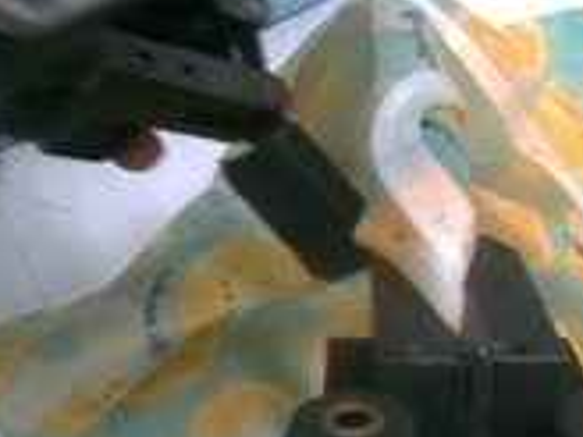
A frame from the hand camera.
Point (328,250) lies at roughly 18.7 cm from the camera.
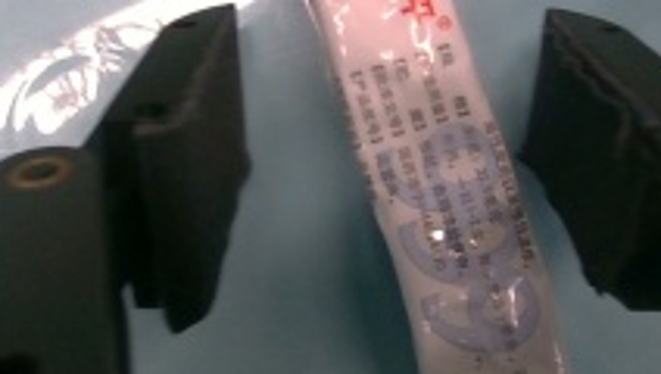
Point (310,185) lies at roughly 10.8 cm from the camera.
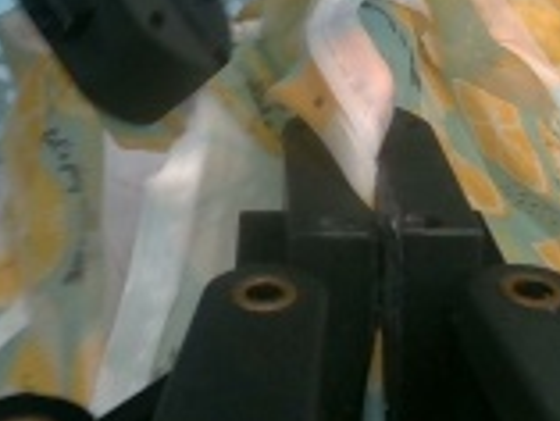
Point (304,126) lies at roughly 11.3 cm from the camera.
